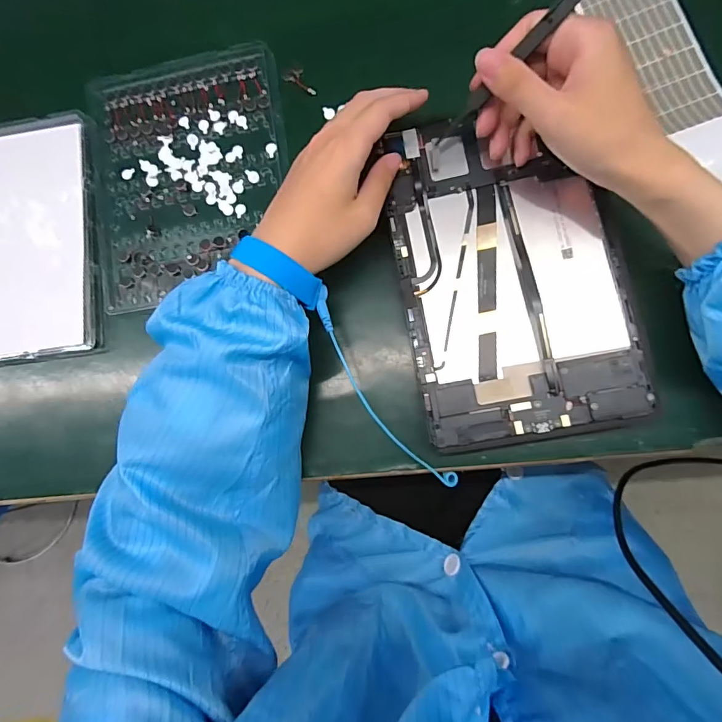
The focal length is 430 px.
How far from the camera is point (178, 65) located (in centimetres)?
38.6

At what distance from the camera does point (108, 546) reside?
27.8 centimetres

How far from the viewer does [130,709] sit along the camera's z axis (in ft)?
0.731

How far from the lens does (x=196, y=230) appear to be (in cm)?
36.3

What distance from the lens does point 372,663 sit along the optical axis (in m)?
0.302

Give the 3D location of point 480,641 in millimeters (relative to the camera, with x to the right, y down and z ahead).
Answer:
(85, 200, 307)

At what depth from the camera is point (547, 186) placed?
0.310m

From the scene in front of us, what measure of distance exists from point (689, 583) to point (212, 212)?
120.2 centimetres

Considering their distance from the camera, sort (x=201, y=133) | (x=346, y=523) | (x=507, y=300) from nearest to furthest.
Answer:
(x=507, y=300)
(x=201, y=133)
(x=346, y=523)

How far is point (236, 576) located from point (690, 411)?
0.336m

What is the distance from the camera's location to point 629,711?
21.5 cm

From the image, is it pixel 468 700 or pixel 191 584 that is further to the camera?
pixel 191 584

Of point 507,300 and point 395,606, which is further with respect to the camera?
point 395,606

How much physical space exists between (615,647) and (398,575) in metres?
0.219

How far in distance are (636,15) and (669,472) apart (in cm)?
92.8

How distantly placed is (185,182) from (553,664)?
448 mm

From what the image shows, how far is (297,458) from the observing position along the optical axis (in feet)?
1.044

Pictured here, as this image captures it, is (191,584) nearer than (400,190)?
Yes

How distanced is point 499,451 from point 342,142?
23.9 cm

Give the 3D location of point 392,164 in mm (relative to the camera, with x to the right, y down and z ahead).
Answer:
(23, -143, 311)

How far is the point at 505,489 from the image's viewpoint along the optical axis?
18.07 inches

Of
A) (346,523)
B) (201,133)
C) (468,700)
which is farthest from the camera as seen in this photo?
(346,523)

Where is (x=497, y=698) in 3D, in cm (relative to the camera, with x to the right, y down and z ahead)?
(8.1, 20.2, 25.7)
